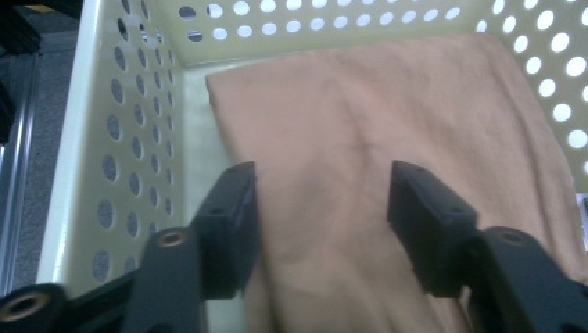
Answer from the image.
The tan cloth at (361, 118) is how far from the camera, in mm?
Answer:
152 millimeters.
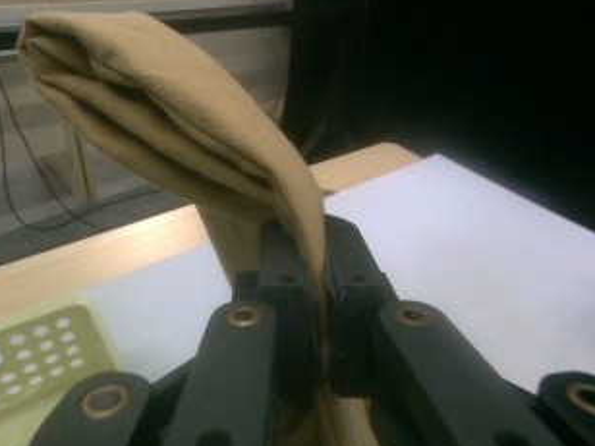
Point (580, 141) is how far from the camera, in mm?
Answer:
843 millimeters.
